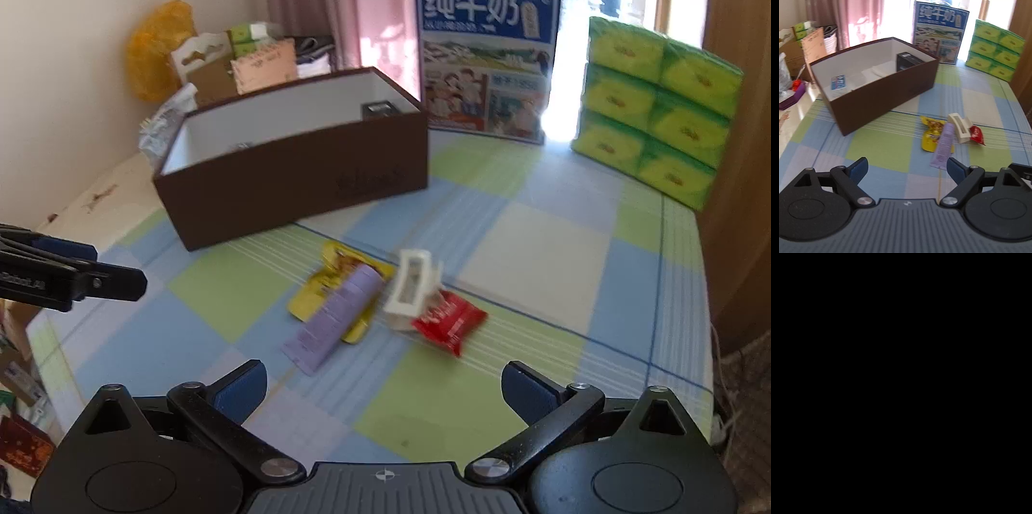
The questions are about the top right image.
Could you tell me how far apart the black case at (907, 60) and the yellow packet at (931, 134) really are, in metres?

0.265m

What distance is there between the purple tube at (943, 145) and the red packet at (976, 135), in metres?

0.100m

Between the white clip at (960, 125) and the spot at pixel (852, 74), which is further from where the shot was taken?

the spot at pixel (852, 74)

